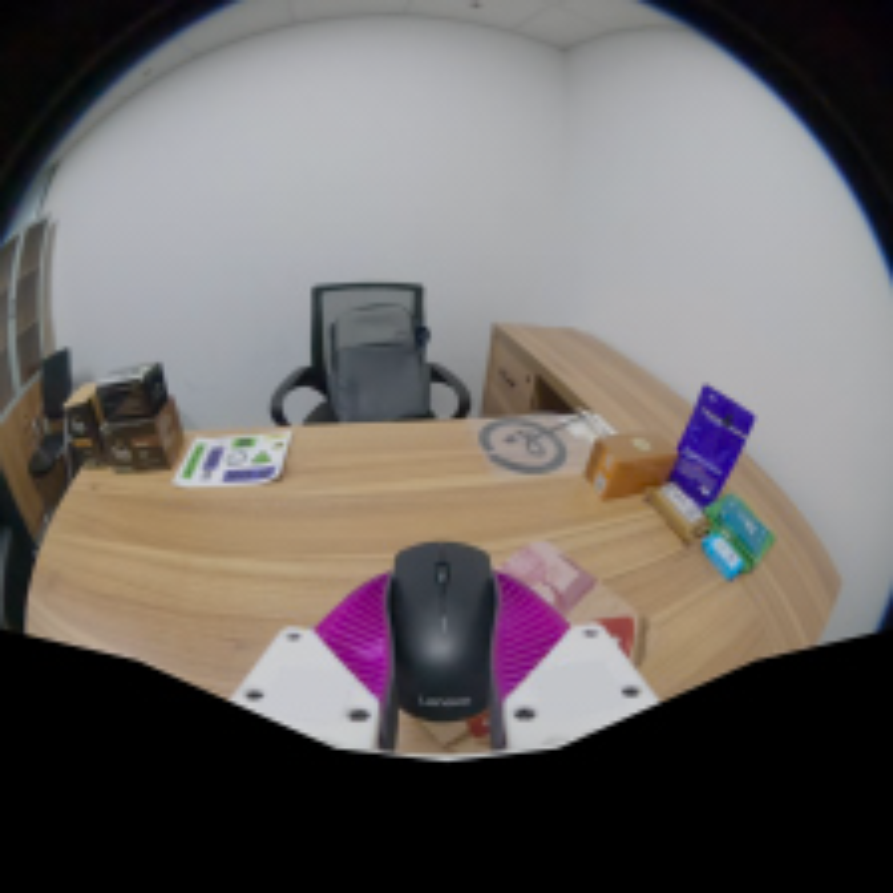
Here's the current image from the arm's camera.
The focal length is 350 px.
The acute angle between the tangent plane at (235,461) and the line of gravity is 89°.
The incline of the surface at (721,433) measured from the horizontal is 82°.
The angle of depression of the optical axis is 34°.
